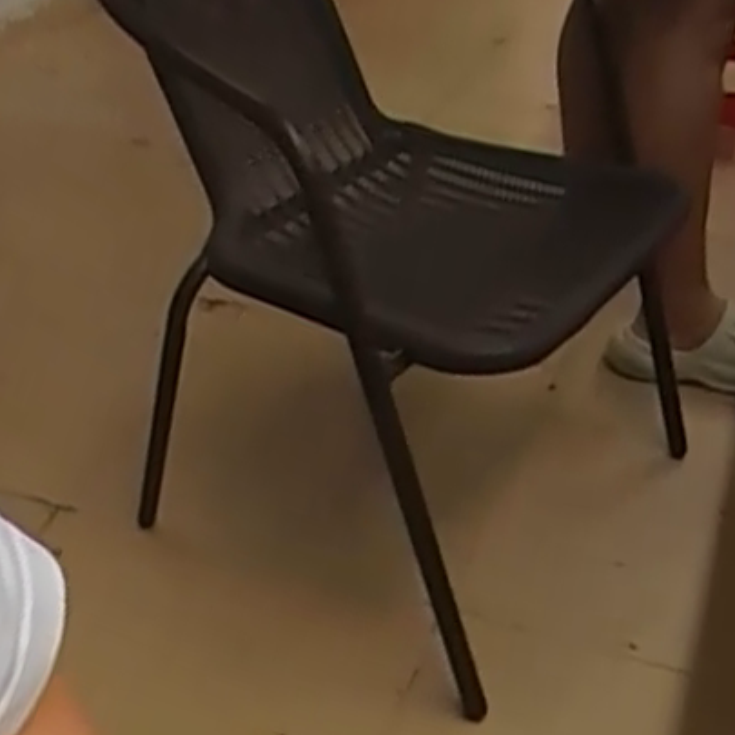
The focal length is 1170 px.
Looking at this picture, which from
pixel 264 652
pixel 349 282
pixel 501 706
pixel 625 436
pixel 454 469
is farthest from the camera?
pixel 454 469

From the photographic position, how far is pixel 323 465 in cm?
188.9

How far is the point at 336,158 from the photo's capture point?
137.0 cm

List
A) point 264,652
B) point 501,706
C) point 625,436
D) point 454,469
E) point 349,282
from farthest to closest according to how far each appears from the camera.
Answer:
point 454,469 > point 625,436 > point 264,652 > point 501,706 > point 349,282

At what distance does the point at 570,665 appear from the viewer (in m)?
1.243

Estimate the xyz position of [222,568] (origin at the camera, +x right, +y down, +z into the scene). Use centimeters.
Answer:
(-17.4, 24.2, 142.5)

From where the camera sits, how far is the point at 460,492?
184.1 cm

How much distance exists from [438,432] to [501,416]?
0.379 ft

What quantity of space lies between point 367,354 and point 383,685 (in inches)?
15.32

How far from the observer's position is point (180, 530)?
145.6cm

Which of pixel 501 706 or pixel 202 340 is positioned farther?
pixel 202 340

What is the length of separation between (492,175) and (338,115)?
19.4 centimetres

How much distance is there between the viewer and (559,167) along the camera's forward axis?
134.5 centimetres

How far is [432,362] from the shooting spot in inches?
40.81

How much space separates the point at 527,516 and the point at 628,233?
68.6 cm

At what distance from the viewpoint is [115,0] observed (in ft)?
3.405

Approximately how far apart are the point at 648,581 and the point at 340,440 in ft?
1.739

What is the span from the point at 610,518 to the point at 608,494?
4.2 cm

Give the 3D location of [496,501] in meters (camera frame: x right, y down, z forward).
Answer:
(0.198, 0.206, 1.802)

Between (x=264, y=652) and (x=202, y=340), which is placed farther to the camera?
(x=202, y=340)

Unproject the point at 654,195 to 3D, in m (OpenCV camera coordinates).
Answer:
(0.310, -0.186, 1.252)

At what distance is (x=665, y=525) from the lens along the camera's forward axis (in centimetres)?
175.3
